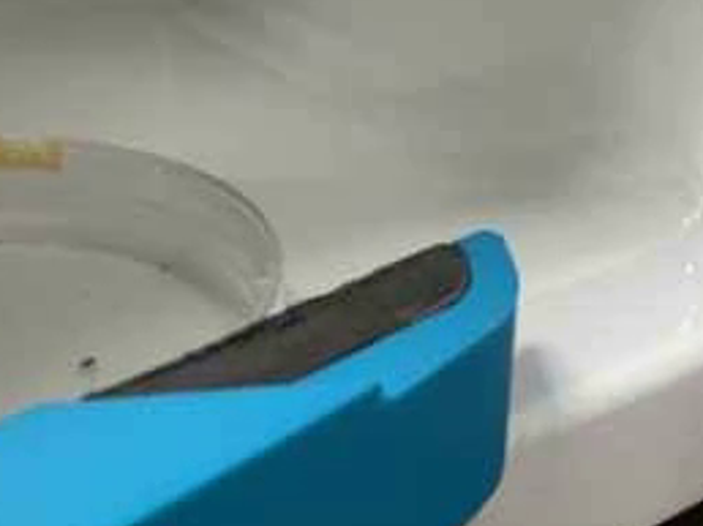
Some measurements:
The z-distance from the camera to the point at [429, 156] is 26.0 cm.
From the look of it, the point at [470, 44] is 27.3 cm from the camera.
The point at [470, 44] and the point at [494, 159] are 3.0 cm apart.
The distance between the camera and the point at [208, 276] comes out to 20.8 cm.
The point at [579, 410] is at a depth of 19.1 cm.
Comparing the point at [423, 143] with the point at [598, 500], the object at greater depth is the point at [423, 143].
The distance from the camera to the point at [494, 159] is 26.0 cm.
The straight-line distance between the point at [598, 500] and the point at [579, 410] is 1.9 cm.
